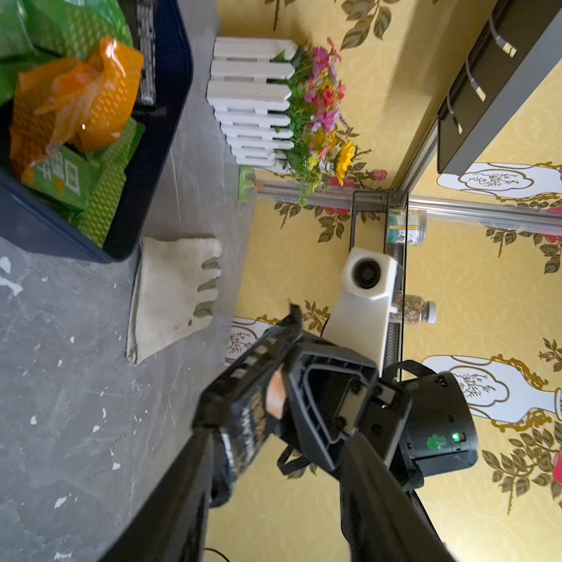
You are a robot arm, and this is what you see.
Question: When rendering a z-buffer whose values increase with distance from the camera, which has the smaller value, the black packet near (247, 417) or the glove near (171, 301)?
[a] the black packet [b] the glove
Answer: [a]

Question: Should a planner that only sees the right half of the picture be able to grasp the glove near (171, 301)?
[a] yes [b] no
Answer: [b]

